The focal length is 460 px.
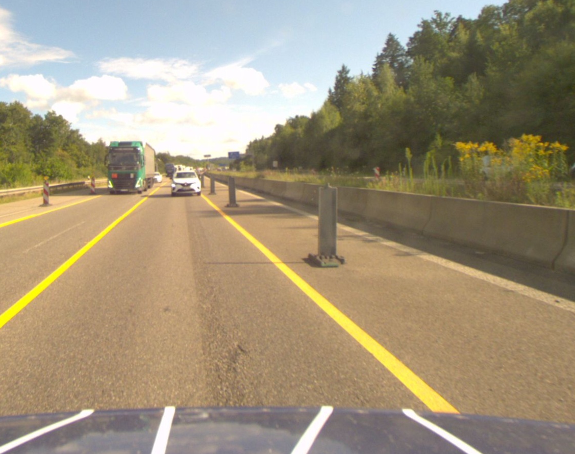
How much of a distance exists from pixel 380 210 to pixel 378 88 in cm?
5867

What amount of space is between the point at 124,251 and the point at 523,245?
6933mm

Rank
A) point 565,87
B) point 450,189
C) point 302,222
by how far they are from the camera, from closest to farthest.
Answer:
point 450,189 < point 302,222 < point 565,87

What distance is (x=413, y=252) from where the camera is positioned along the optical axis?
9.59m

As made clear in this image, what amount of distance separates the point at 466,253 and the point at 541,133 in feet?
110

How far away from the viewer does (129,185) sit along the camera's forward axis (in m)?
30.6

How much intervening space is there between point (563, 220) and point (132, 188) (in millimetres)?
27309

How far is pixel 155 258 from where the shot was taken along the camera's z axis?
8683 mm

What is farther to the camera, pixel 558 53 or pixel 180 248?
pixel 558 53

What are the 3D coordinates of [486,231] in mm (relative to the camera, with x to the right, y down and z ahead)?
(3254, 22, 9257)

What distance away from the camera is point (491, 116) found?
4704cm

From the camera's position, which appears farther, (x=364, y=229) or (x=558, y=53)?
(x=558, y=53)

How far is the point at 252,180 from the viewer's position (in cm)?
3643

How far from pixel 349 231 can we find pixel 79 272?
7039mm

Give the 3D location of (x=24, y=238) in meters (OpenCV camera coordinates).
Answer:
(-6.80, 0.38, 10.89)

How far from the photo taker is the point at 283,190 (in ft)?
83.3

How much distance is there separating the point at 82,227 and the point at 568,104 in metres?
37.4

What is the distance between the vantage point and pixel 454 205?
10.2 m

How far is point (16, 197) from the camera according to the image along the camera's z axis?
990 inches

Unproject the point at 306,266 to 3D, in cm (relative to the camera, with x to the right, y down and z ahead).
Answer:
(21, 64, 821)

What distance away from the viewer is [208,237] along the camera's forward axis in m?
11.1

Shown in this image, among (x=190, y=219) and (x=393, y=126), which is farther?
(x=393, y=126)

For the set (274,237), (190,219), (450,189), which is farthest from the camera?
(190,219)
